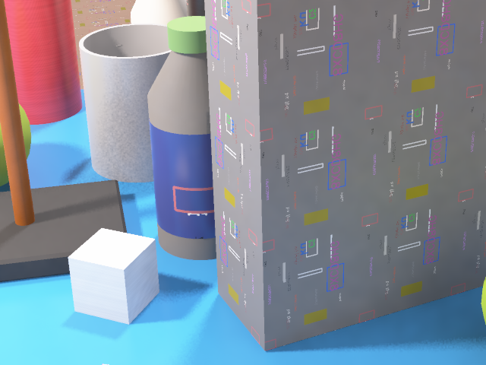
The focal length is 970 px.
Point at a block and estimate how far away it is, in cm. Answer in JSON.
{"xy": [114, 275], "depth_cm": 52.7}
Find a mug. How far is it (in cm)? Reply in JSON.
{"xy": [121, 96], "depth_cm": 66.7}
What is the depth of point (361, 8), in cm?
45.2
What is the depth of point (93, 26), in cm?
384.4
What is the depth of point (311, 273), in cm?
50.3
